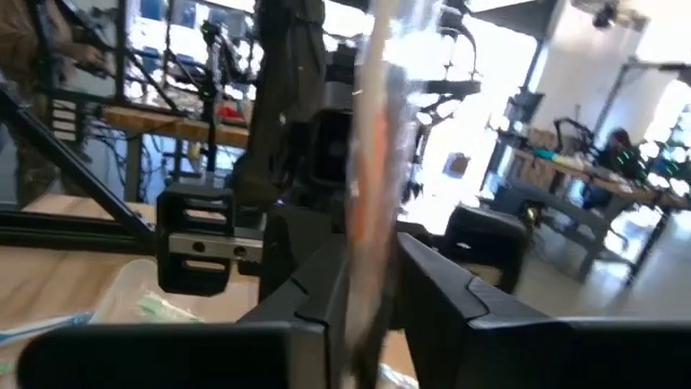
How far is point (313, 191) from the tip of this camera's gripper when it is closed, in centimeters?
8.6

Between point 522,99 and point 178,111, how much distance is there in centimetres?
353.4

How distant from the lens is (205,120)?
1.544 m

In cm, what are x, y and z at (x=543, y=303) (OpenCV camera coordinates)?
(140.1, 78.3, 245.8)

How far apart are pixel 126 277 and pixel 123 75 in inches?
62.28

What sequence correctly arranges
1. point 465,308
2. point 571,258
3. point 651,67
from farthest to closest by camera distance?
point 651,67, point 571,258, point 465,308

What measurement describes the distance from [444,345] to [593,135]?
174.47 inches

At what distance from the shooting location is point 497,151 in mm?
4011

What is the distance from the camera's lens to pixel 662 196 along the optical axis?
282.0cm

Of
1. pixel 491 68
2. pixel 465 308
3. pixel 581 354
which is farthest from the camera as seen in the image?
pixel 491 68

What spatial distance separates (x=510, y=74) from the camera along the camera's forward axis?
410.8 cm

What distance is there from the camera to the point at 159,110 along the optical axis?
1556 mm

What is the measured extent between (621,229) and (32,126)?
13.000 feet

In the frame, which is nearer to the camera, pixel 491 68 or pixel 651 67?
pixel 651 67

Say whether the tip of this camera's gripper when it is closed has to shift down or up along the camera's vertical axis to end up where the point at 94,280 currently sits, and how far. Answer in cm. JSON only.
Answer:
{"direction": "down", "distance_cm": 10.0}

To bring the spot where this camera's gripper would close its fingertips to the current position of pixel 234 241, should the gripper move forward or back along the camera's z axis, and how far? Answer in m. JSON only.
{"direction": "forward", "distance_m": 0.066}

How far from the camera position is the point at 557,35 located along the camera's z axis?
3849 mm

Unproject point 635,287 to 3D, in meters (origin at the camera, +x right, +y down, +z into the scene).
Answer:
(2.500, 0.829, 2.997)

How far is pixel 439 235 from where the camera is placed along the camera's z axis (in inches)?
7.45

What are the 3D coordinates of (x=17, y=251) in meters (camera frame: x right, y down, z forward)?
(-0.452, 0.083, 0.485)

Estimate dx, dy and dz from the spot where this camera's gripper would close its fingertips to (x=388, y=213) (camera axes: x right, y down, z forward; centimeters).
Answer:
(0.3, -1.2, -0.3)

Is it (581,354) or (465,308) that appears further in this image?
(465,308)

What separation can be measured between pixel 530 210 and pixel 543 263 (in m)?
0.484

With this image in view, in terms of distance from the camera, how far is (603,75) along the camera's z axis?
11.954 ft

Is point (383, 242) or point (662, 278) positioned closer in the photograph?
point (383, 242)

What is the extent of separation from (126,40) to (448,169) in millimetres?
3547

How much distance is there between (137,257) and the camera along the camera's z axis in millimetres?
531
